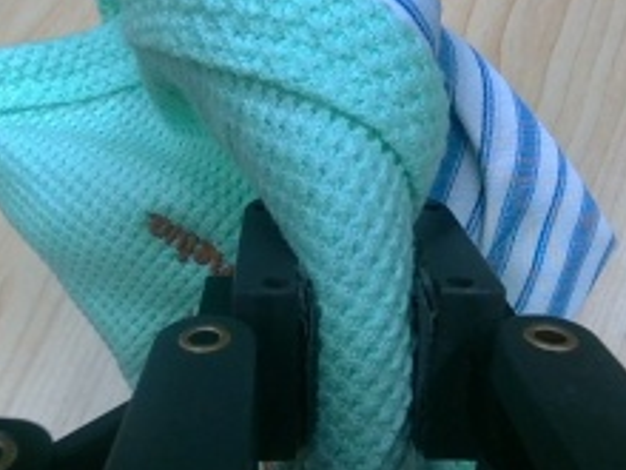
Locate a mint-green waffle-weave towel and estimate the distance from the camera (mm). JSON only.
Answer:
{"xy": [294, 98], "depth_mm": 85}

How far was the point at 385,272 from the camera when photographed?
0.09 meters

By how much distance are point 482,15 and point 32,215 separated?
0.19 metres

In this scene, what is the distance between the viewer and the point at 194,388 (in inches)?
2.63

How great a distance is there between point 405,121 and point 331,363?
1.38 inches

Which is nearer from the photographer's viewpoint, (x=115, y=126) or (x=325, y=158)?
(x=325, y=158)

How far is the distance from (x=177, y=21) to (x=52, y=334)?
0.15 meters

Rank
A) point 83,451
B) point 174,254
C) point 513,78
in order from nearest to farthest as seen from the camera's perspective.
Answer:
point 83,451 < point 174,254 < point 513,78

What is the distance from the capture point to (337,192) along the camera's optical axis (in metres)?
0.08

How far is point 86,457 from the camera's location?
67 millimetres

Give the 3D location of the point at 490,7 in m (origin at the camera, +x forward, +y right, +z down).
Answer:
(0.240, 0.068, -0.087)

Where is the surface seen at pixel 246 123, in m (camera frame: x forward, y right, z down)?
(0.087, -0.009, -0.016)

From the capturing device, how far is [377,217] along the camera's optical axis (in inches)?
3.34

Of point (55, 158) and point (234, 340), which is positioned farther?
point (55, 158)

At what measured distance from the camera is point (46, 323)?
0.21m

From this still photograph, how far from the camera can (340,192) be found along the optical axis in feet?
0.28

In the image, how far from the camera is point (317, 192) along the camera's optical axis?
3.33 inches
